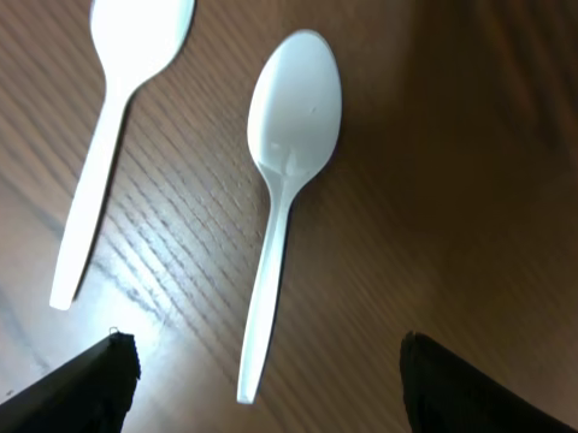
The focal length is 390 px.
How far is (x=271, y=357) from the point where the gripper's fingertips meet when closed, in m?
0.101

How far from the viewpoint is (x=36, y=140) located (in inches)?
6.37

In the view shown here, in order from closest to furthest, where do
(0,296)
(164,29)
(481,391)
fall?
(481,391) → (164,29) → (0,296)

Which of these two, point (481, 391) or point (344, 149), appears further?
point (344, 149)

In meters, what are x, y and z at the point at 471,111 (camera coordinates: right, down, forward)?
(0.077, -0.045, 0.170)

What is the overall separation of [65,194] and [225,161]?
7.3 centimetres

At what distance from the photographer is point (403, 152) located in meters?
0.172

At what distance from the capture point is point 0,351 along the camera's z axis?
181mm

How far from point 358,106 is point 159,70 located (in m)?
0.084

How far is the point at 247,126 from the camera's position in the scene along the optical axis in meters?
0.165

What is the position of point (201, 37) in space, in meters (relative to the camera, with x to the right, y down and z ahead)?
(-0.036, -0.073, 0.158)

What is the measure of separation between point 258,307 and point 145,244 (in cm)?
5.9

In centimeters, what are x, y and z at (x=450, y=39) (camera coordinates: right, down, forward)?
(6.6, -7.3, 16.3)

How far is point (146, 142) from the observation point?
0.541ft

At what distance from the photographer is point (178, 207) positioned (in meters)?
0.172

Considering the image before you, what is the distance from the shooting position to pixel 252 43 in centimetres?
15.9

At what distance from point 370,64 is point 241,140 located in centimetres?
6.2

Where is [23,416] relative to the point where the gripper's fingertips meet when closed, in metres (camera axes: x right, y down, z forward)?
(-0.033, -0.004, -0.039)

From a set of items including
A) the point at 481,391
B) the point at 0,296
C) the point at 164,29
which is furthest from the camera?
the point at 0,296

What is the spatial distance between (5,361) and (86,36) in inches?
6.25

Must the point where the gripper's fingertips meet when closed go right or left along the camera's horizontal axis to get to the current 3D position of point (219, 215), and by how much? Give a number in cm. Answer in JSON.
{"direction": "left", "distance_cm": 2.4}

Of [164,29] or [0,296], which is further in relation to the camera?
[0,296]

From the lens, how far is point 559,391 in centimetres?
20.2

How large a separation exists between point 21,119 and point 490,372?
0.248m

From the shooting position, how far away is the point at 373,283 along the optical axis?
184mm

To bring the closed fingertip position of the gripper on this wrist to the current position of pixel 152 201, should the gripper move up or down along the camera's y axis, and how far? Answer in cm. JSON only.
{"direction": "up", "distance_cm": 4.1}
